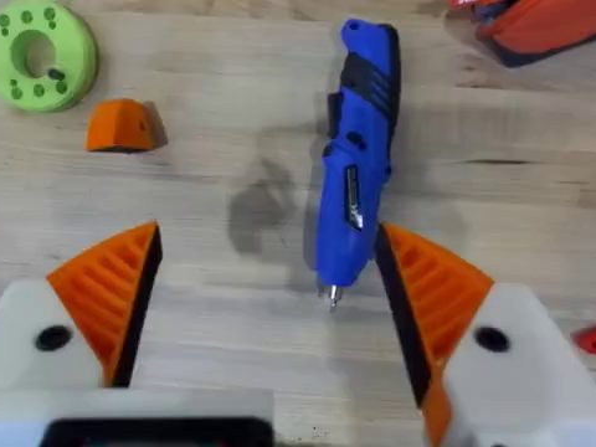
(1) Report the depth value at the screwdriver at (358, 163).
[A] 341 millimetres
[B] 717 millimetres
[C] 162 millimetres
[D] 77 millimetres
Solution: A
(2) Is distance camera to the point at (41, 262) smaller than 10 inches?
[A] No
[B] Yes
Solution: A
